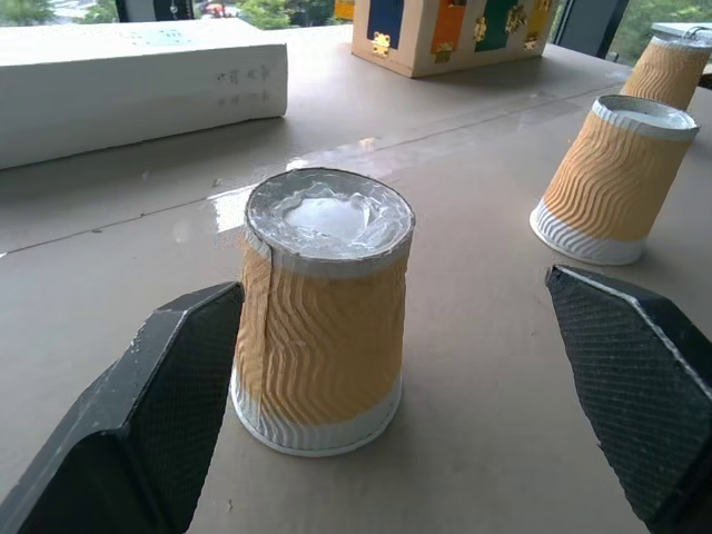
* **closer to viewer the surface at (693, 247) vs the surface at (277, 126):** surface at (693, 247)
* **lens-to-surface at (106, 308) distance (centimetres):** 21
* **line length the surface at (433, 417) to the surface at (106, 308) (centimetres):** 16
